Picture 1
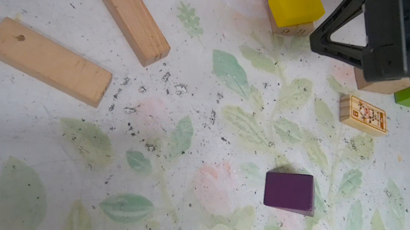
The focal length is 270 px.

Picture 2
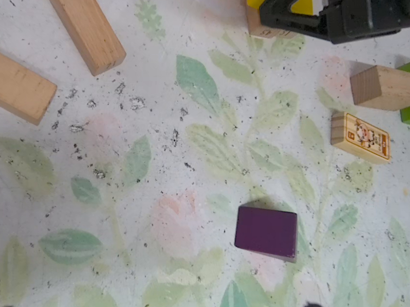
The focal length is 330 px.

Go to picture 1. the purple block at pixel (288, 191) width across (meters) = 0.044
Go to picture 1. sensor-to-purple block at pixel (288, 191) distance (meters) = 0.242
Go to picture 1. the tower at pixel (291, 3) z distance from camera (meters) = 0.282
